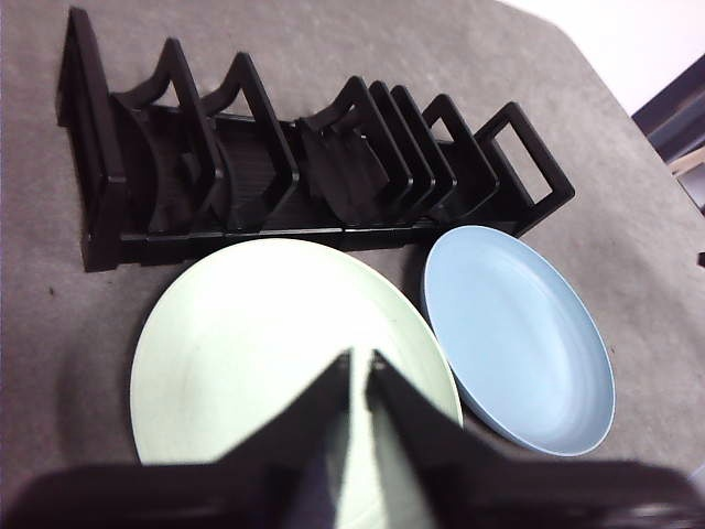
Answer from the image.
Which sits nearest the claw tips: the blue plate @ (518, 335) or the rack @ (326, 190)? -> The rack
